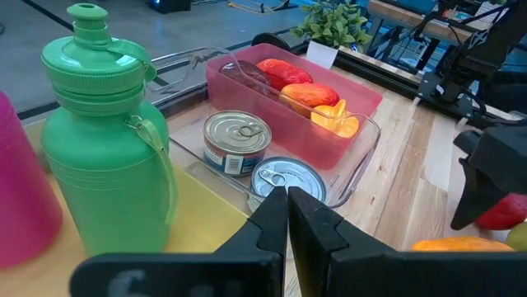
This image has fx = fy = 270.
(1) Ignore everything else; how wide is the tin can at pixel (236, 132)? Tell me briefly.
Solution: 8.1 cm wide.
(2) What distance is the pink bottle at pixel (30, 207) from the camera at? Tell me briefly.
Solution: Roughly 20.1 cm.
